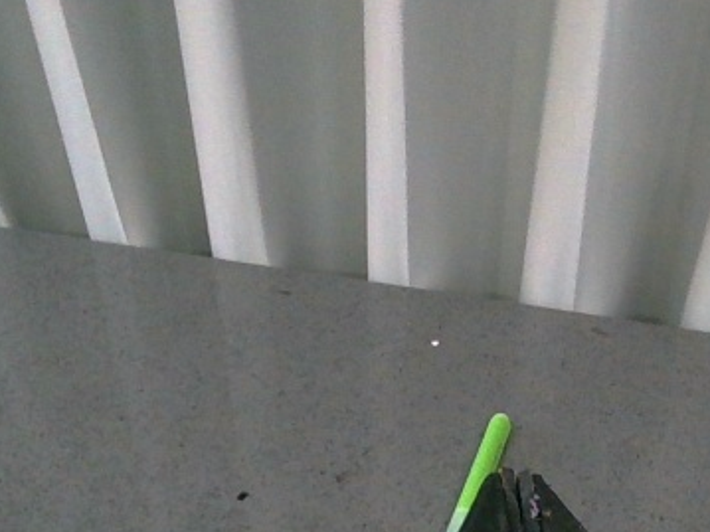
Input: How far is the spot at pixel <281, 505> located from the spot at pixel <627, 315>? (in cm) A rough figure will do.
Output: Approximately 37 centimeters.
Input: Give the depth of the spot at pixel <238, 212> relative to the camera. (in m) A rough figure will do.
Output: Looks like 0.73 meters.
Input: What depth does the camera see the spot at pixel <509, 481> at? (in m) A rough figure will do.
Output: 0.09 meters.
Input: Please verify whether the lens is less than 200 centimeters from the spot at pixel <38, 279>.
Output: yes
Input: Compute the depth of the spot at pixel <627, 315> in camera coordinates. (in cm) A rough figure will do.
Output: I'd say 69 centimeters.
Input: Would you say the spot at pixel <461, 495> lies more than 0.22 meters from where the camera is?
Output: yes
